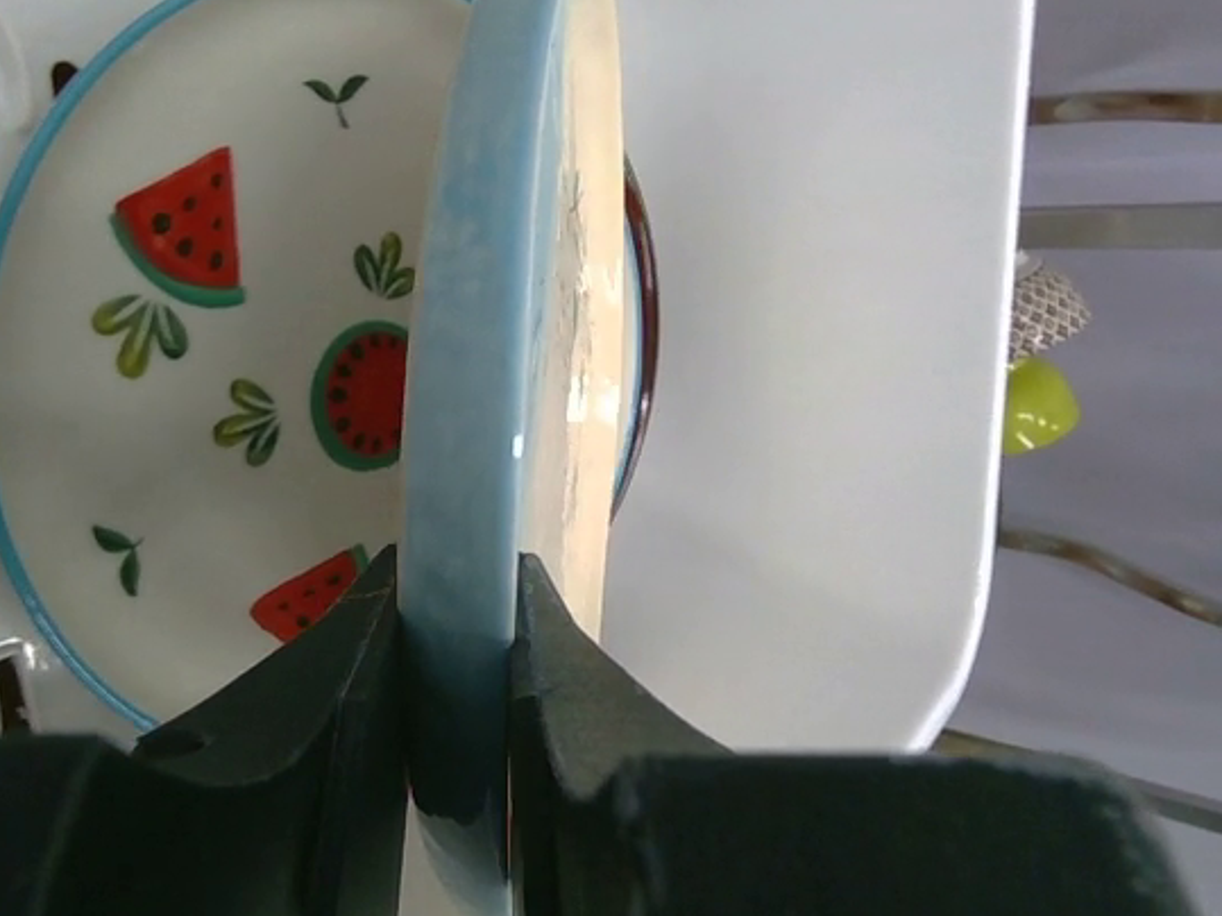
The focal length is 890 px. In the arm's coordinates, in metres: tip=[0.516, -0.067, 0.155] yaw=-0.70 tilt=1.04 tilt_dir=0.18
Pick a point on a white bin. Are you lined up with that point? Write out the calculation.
White bin: pixel (837, 209)
Going straight down, the gripper lands at: (190, 492)
Error right in the picture ≈ 0.207 m
Error up in the picture ≈ 0.080 m
Picture right, in the arm's axes = (cos(yaw), sin(yaw)) = (cos(-0.70), sin(-0.70)) = (0.765, -0.644)
Picture up, in the arm's axes = (-sin(yaw), cos(yaw)) = (0.644, 0.765)
Move = error right × picture right + error up × picture up = 0.207 × (0.765, -0.644) + 0.080 × (0.644, 0.765) = (0.210, -0.072) m
New position = tip + move = (0.516, -0.067) + (0.210, -0.072) = (0.726, -0.139) m
Distance to move = √(0.210² + (-0.072)²) = 0.222 m
Lined up (within 0.02 m)? 0.222 ≥ 0.02, so no
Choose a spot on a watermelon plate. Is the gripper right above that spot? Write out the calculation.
Watermelon plate: pixel (180, 391)
Going straight down, the gripper lands at: (190, 492)
Error right in the picture ≈ -0.002 m
Error up in the picture ≈ 0.024 m
Picture right, in the arm's axes = (cos(yaw), sin(yaw)) = (cos(-0.70), sin(-0.70)) = (0.765, -0.644)
Picture up, in the arm's axes = (-sin(yaw), cos(yaw)) = (0.644, 0.765)
Move = error right × picture right + error up × picture up = -0.002 × (0.765, -0.644) + 0.024 × (0.644, 0.765) = (0.014, 0.020) m
New position = tip + move = (0.516, -0.067) + (0.014, 0.020) = (0.530, -0.047) m
Distance to move = √(0.014² + 0.020²) = 0.024 m
Lined up (within 0.02 m)? 0.024 ≥ 0.02, so no
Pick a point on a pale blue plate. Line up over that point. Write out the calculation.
Pale blue plate: pixel (497, 368)
Going straight down, the gripper lands at: (190, 492)
Error right in the picture ≈ -0.030 m, after correcting for the viewing angle (in raw pixels, the point is right of the landing spot)
Error up in the picture ≈ 0.035 m
Picture right, in the arm's axes = (cos(yaw), sin(yaw)) = (cos(-0.70), sin(-0.70)) = (0.765, -0.644)
Picture up, in the arm's axes = (-sin(yaw), cos(yaw)) = (0.644, 0.765)
Move = error right × picture right + error up × picture up = -0.030 × (0.765, -0.644) + 0.035 × (0.644, 0.765) = (0.000, 0.046) m
New position = tip + move = (0.516, -0.067) + (0.000, 0.046) = (0.516, -0.021) m
Distance to move = √(0.000² + 0.046²) = 0.046 m
Already lined up (within 0.02 m)? 0.046 ≥ 0.02, so no
